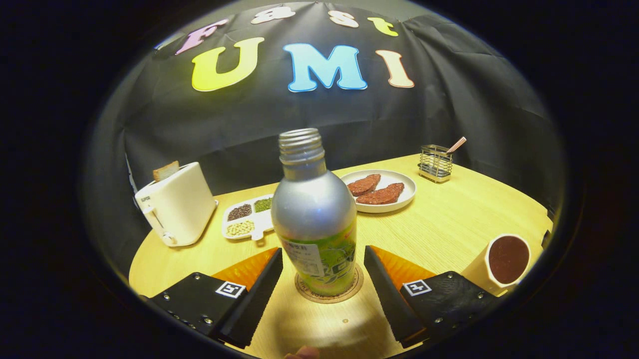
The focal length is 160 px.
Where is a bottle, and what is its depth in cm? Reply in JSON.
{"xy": [313, 211], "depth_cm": 9.3}
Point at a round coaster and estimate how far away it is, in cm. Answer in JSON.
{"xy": [313, 297], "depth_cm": 15.3}
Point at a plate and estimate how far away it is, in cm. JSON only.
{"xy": [391, 177], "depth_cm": 43.0}
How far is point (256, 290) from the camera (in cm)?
7.5
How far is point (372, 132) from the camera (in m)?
0.643
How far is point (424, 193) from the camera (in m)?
0.348
